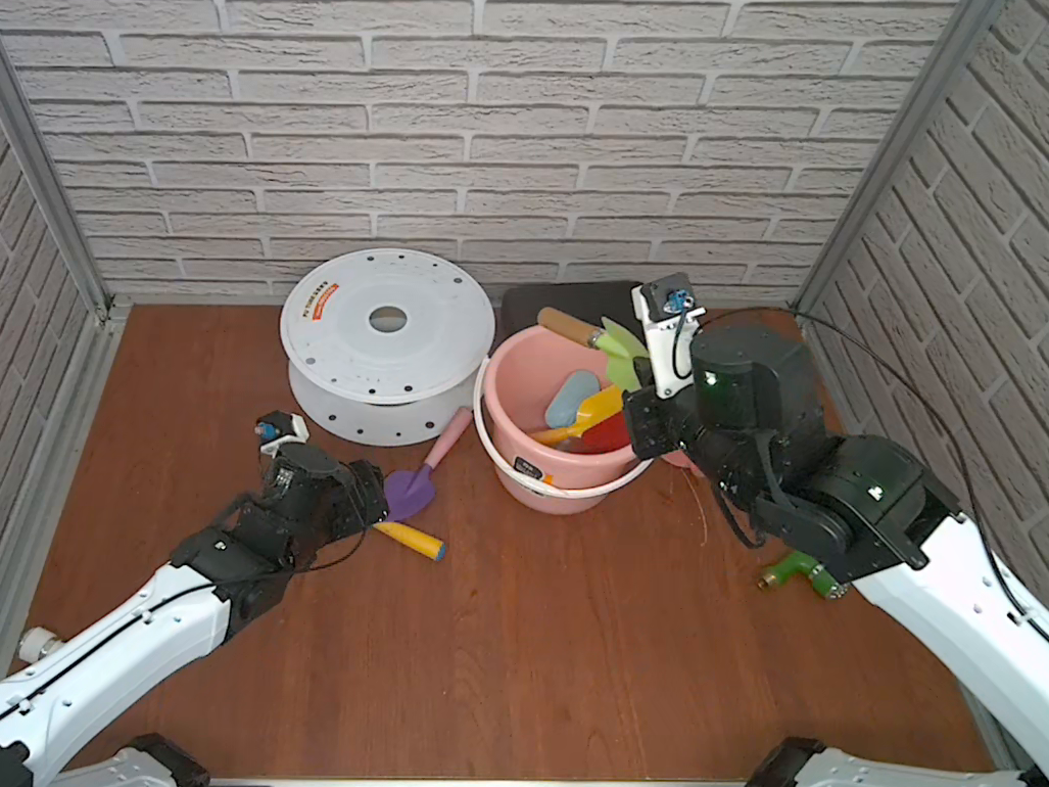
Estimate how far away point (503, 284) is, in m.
1.232
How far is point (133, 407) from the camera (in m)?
1.095
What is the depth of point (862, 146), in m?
1.036
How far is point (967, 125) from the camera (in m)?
0.911
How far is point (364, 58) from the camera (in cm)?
94.1
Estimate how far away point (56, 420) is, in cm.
113.2
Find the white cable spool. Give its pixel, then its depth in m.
(381, 349), 1.046 m
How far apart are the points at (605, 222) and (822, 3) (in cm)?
38.4
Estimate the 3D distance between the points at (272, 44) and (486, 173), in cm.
34.1
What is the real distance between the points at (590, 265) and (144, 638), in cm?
92.2
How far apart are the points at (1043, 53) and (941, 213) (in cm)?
20.7
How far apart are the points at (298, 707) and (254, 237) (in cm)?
69.0
